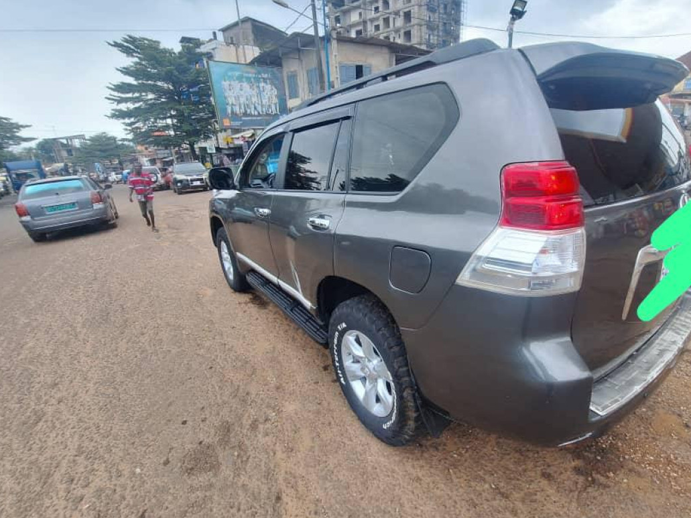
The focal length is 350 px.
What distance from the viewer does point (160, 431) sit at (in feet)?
7.59

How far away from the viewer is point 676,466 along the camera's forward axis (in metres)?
1.62

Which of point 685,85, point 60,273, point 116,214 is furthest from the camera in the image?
point 685,85

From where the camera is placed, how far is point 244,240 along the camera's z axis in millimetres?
3521

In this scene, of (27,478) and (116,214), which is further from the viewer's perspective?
(116,214)

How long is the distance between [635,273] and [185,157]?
4571 cm

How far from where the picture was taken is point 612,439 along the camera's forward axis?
1806 millimetres

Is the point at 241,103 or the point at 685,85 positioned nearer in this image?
the point at 241,103

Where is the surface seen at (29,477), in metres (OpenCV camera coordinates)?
(-1.68, 1.17, 2.10)

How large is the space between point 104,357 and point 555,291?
11.8 ft

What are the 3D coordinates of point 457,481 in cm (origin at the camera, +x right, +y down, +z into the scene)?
(56, 110, 174)

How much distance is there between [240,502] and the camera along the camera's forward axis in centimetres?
179

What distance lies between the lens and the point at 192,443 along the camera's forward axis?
2185mm

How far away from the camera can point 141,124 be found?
1334 inches

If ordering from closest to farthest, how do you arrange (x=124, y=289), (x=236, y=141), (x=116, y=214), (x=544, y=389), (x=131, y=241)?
(x=544, y=389), (x=124, y=289), (x=131, y=241), (x=116, y=214), (x=236, y=141)

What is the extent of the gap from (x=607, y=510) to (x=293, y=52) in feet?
91.2

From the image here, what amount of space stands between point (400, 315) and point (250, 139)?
101ft

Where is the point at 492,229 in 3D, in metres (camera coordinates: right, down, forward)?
(0.52, -0.10, 1.19)

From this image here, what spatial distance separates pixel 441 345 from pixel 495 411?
315 millimetres

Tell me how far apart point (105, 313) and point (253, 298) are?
1613mm

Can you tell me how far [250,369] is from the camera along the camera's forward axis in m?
2.88

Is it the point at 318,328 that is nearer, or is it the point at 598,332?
the point at 598,332

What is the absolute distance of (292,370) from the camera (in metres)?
2.80
